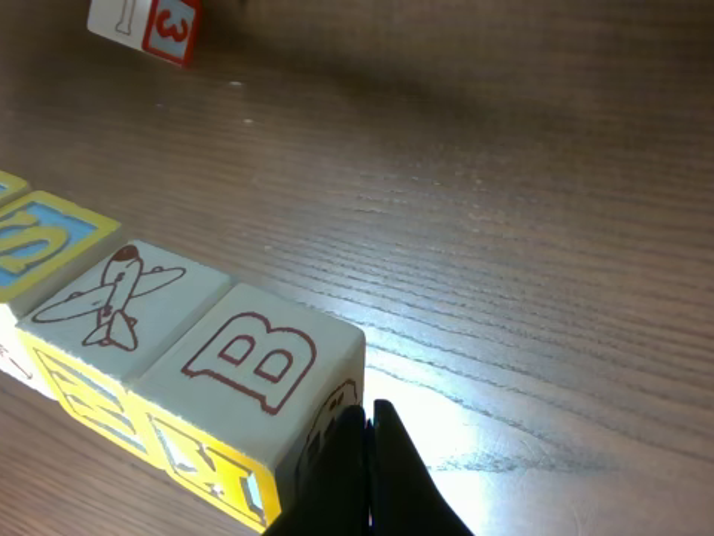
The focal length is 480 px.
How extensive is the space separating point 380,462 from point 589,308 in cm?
14.6

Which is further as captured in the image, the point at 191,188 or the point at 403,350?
the point at 191,188

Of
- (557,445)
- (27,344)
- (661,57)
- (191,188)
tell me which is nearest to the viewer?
(27,344)

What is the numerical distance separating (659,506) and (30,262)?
0.753ft

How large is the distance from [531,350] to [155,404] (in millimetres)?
157

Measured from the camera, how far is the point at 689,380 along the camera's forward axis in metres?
0.180

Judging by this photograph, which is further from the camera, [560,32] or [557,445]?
[557,445]

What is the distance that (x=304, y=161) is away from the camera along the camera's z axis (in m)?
0.216

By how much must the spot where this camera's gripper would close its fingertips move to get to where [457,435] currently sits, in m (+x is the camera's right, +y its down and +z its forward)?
(0.045, 0.039, 0.117)

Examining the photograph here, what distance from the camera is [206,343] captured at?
0.090 metres

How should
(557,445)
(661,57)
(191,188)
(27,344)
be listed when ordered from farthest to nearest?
(191,188)
(557,445)
(661,57)
(27,344)

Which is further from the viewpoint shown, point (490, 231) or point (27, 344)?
point (490, 231)

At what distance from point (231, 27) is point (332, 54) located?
5.2 cm

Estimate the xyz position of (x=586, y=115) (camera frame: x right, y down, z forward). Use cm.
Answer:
(8.5, -5.6, 17.8)

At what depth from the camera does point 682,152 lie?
0.170 meters

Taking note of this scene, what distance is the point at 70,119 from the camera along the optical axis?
0.255 meters

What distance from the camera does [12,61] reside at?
0.859 feet

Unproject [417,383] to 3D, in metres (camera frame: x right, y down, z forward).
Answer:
(0.027, 0.051, 0.215)

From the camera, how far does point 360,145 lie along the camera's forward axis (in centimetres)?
20.7

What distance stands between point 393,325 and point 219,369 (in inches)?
5.34

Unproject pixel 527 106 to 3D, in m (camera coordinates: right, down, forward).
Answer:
(0.065, -0.062, 0.184)

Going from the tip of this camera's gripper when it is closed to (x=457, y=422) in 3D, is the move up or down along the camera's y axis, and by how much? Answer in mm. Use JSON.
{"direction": "down", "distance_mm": 33}

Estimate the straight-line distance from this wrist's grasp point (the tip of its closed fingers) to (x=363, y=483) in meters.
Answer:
0.028

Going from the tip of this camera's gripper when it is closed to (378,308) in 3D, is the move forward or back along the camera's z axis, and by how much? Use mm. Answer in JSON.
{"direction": "forward", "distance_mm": 120}

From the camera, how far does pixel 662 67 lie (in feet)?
0.551

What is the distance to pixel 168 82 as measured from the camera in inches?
9.14

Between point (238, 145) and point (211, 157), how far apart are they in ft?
0.052
